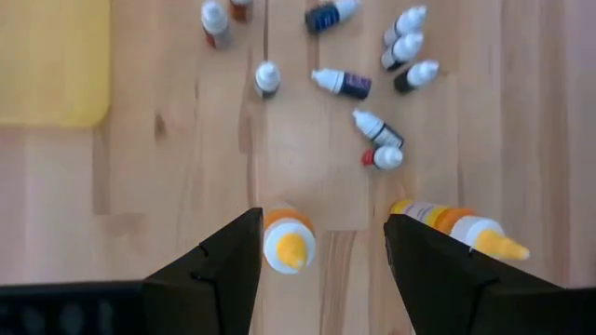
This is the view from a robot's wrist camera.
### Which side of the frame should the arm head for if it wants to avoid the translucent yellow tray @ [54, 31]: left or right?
right

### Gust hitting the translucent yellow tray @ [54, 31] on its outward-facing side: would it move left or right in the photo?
right

